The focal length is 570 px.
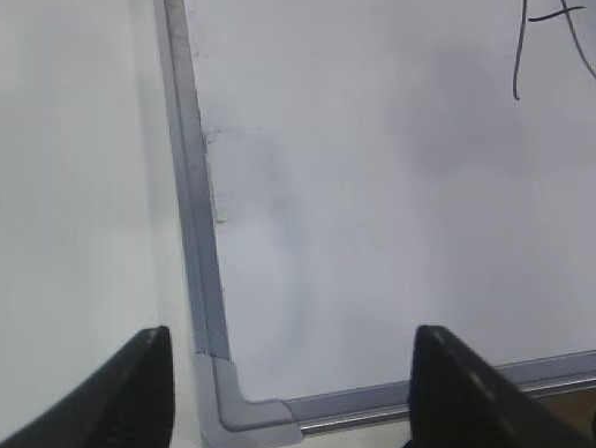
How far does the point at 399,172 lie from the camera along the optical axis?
0.325 m

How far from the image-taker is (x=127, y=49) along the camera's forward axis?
0.329m

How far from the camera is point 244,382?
0.282 meters

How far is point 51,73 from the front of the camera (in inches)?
12.55

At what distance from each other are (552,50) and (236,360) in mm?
270

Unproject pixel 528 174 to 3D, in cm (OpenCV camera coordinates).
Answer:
(13.3, -2.8, 33.3)

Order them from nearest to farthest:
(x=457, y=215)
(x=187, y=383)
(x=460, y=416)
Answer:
(x=460, y=416) < (x=187, y=383) < (x=457, y=215)

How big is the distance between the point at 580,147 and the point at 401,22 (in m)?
0.130

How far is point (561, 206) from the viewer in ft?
1.082

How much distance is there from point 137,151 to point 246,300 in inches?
4.02

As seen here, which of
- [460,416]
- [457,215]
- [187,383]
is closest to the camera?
[460,416]

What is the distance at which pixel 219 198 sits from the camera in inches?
12.15

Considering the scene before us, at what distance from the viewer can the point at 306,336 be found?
0.958 feet

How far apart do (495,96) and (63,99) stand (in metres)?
0.252

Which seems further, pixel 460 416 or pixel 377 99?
pixel 377 99

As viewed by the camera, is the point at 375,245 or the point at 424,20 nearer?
the point at 375,245

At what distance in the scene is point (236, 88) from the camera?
1.080 ft

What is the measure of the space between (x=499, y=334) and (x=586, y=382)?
0.049m

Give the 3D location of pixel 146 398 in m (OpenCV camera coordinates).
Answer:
(-0.026, 0.030, 0.098)

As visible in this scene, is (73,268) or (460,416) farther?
(73,268)

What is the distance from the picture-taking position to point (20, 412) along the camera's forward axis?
0.267 meters

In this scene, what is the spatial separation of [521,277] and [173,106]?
0.215 meters

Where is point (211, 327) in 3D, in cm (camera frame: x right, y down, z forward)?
(-4.4, 5.2, 28.7)
